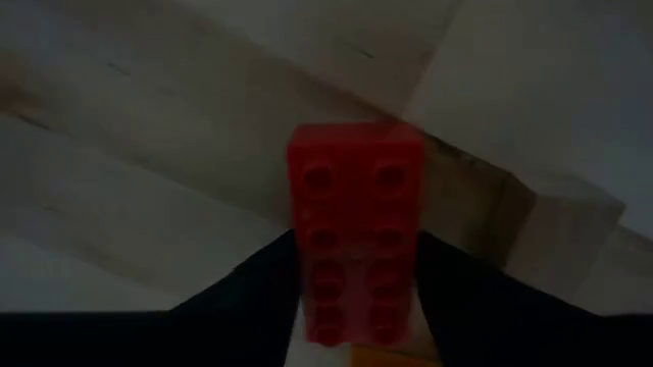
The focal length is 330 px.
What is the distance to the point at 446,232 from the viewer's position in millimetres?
99

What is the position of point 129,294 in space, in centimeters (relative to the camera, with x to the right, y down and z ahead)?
(-7.0, 3.8, 11.5)

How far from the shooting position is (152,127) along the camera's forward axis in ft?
0.29

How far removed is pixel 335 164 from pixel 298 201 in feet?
0.04

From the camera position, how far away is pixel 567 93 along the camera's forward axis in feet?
0.26

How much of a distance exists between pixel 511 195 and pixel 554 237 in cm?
1.7

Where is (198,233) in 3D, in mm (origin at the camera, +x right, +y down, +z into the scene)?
(-41, 15, 103)

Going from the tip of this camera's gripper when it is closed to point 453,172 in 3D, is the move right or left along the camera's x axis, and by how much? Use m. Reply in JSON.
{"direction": "right", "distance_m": 0.023}

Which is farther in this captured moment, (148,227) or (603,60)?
(148,227)

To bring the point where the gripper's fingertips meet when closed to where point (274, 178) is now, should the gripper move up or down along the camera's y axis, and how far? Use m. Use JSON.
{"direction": "up", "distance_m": 0.020}

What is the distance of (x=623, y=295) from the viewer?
0.10 metres

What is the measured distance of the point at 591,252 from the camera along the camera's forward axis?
0.10m

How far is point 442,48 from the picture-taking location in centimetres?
7.8

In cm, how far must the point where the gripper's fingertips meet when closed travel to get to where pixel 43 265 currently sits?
10.9

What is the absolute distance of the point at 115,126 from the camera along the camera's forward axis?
90 millimetres

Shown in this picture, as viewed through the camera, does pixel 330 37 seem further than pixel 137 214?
No

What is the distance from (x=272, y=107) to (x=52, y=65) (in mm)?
58

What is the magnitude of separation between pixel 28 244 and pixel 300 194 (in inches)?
3.86

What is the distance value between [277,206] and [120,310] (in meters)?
0.07

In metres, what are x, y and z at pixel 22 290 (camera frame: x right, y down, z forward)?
(-0.109, 0.038, 0.117)

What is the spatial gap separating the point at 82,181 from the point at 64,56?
35mm

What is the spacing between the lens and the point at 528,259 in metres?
0.09

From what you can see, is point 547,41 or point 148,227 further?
point 148,227

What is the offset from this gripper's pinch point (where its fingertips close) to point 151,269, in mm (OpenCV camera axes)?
(-70, 10, 1)

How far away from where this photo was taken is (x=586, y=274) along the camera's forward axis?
99 millimetres
